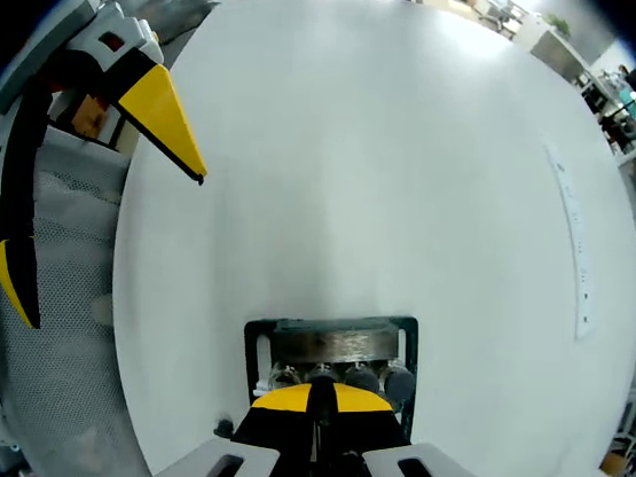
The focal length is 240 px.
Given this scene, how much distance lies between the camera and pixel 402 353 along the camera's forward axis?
175 mm

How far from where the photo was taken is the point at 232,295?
0.187 metres

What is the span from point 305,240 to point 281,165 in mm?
74

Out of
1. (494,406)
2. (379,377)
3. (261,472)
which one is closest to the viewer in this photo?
(261,472)

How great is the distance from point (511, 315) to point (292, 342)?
221mm

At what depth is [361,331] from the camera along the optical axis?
0.454 feet

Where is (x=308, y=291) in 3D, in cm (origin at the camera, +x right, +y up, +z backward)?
(-0.7, -4.2, -18.8)

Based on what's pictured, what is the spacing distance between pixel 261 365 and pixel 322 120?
0.232m

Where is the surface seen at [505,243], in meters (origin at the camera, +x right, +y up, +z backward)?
(0.197, 0.001, -0.200)

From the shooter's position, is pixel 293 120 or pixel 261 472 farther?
pixel 293 120

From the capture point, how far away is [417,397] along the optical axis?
0.547ft

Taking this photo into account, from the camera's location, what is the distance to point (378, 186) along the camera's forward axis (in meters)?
0.210

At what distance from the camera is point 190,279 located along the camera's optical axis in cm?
18.9

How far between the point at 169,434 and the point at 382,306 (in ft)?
0.824

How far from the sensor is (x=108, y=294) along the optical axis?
0.662ft

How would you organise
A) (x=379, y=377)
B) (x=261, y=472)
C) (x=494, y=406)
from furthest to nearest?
(x=494, y=406) → (x=379, y=377) → (x=261, y=472)

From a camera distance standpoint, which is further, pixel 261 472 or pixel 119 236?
pixel 119 236

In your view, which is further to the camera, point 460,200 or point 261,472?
point 460,200

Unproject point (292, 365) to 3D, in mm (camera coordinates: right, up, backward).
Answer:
(-16, -78, -135)

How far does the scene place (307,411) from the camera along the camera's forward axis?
2.78 inches

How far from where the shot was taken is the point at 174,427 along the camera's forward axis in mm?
154

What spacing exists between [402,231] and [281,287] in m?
0.112

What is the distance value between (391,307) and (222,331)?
0.462 feet
